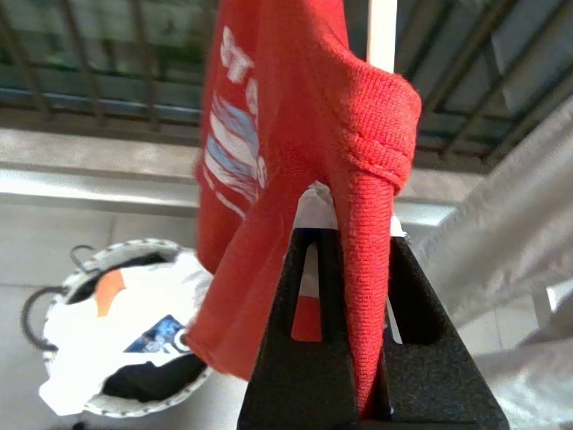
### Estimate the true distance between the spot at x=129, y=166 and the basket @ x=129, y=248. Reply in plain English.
~9.4 in

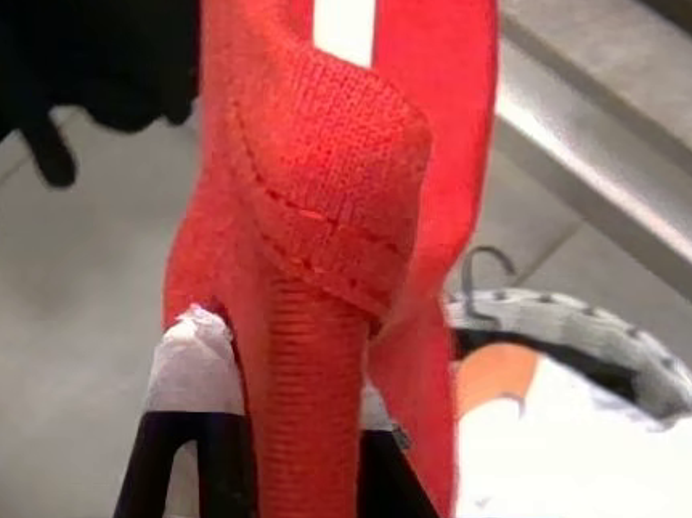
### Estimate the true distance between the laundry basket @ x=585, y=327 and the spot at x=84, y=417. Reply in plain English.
~25.2 in

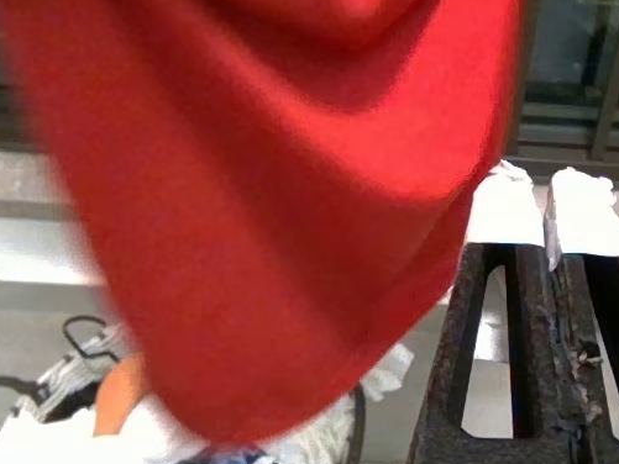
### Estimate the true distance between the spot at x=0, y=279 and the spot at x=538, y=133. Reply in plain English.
~35.4 in

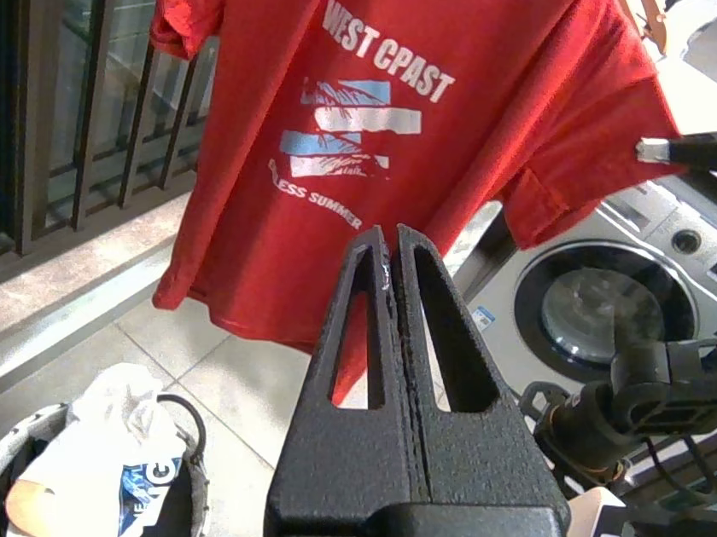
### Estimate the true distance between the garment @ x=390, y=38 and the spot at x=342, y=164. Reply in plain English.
~5.1 in

